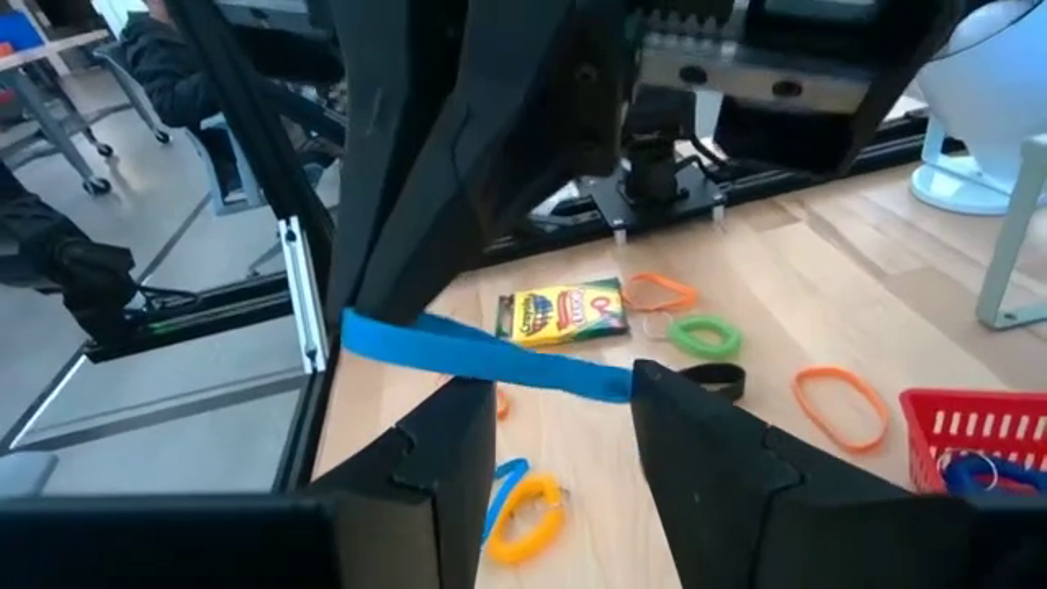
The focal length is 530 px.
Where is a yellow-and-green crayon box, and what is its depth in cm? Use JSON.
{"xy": [550, 316], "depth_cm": 46.9}
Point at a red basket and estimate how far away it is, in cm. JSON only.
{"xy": [990, 422], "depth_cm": 27.4}
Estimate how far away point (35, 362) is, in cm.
231.4
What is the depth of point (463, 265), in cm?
11.8
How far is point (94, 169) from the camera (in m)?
3.900
